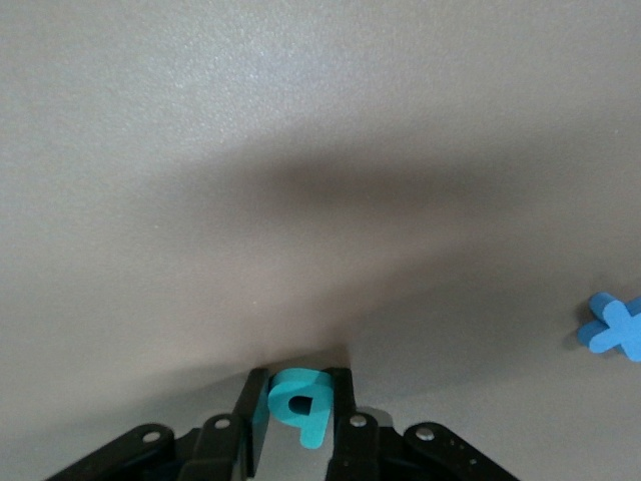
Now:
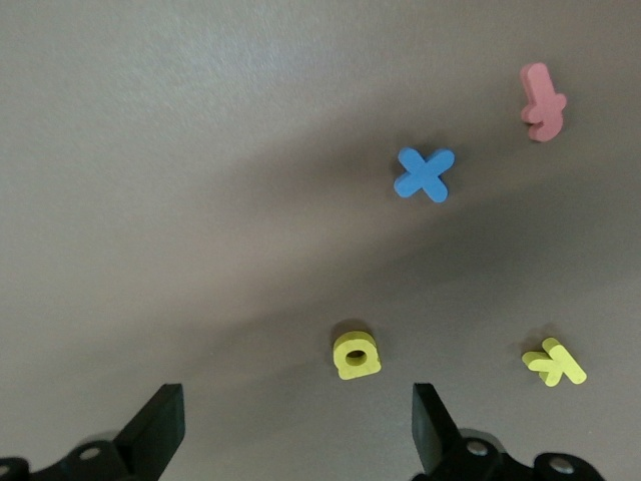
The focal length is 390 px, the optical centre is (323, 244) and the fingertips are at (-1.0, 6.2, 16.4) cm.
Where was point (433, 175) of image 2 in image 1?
[637, 332]
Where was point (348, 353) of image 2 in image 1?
out of view
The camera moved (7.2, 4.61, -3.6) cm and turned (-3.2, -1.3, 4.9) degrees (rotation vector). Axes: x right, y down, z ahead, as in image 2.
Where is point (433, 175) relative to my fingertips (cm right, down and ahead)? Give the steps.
Same point in image 1: (637, 332)
Lens distortion: small
Without the rotation = (637, 332) rotated by (3.2, 1.3, -4.9) degrees = (654, 283)
Disparity in x = 654 - 433 = 221 px
Pixels from centre = 654 - 323 = 331 px
Depth = (focal length · move right - pixels from centre · move ahead) / disparity = (390 · 7.2 - 331 · (-3.6)) / 221 = (2808 - (-1191.6)) / 221 = 3999.6 / 221 = 18.1 cm
Right of the camera = (x - centre x) · depth / focal length = (433 - 323) · 18.1 / 390 = 5.1 cm
Down from the camera = (y - centre y) · depth / focal length = (175 - 244) · 18.1 / 390 = -3.2 cm
Offset = (right, down, depth) - fingertips = (5.1, -3.2, 18.1) - (-1.0, 6.2, 16.4) = (6.1, -9.4, 1.7) cm
Between the fingers? no
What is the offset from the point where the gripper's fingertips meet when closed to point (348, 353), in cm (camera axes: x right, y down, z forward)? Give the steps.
Same point in image 1: out of view, so can't triangulate
Depth by eye ≈ 21.1 cm
Right of the camera = (x - centre x) · depth / focal length = (348 - 323) · 21.1 / 390 = 1.4 cm
Down from the camera = (y - centre y) · depth / focal length = (353 - 244) · 21.1 / 390 = 5.9 cm
Offset = (right, down, depth) - fingertips = (1.4, 5.9, 21.1) - (-1.0, 6.2, 16.4) = (2.4, -0.3, 4.7) cm
Between the fingers? no
